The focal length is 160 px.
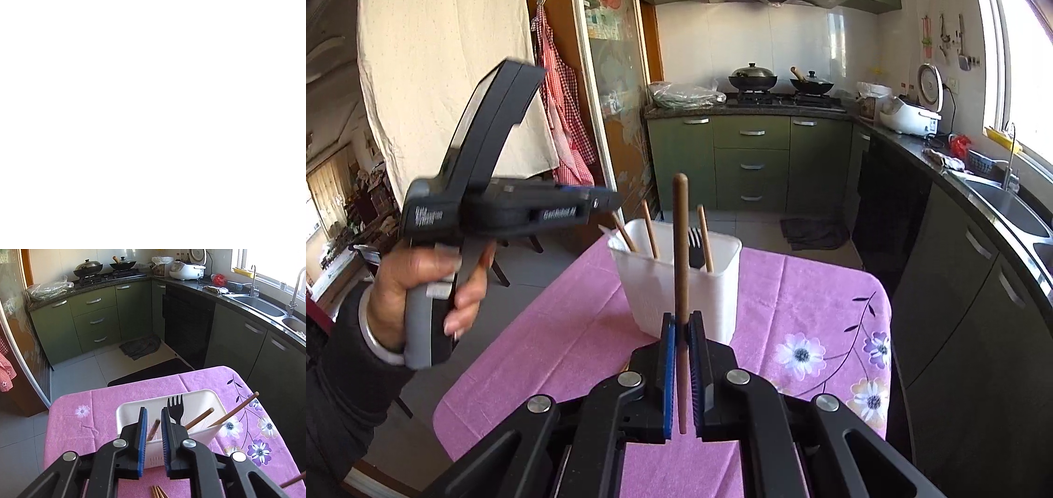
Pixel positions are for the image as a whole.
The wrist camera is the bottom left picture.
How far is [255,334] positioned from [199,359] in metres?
0.623

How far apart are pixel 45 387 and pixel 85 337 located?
0.680 m

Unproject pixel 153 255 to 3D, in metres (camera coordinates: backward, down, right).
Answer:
(-1.791, -1.632, 0.008)

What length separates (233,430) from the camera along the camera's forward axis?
33.7cm

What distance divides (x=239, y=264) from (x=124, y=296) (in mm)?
1234

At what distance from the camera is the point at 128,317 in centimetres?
167.7

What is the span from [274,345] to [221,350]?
1.401 feet

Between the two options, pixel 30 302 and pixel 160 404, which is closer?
pixel 160 404

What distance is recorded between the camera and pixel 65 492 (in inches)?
1.72

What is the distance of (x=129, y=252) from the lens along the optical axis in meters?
1.632

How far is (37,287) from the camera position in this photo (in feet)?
3.455

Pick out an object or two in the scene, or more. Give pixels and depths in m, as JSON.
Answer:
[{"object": "bench", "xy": [103, 411], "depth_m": 0.391}]

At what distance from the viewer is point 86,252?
1.379 meters

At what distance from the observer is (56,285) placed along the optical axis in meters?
1.177

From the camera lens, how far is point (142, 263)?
1808 millimetres

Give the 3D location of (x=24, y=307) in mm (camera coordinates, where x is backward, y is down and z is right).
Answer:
(-1010, -592, -1161)

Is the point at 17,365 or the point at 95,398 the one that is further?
the point at 17,365

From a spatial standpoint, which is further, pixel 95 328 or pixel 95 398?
pixel 95 328
